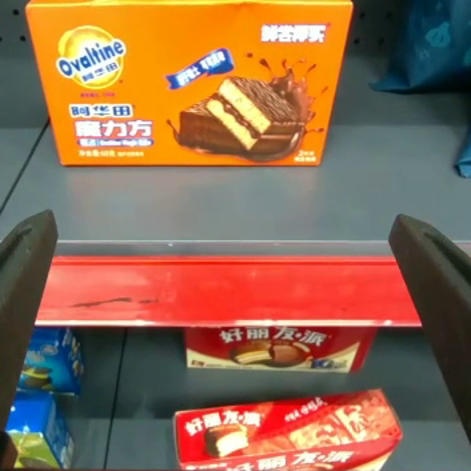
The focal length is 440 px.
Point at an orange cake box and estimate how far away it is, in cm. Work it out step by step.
Position in the image: (190, 82)
Edge pixels: (42, 82), (336, 82)
Apparent size = 336 − 42 = 294 px
True size ≈ 18.4 cm
Depth = focal length × true size ÷ apparent size = 440 × 18.4 ÷ 294 = 27.5 cm
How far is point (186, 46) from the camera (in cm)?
26.1
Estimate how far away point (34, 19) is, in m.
0.250
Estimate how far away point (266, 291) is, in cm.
24.7
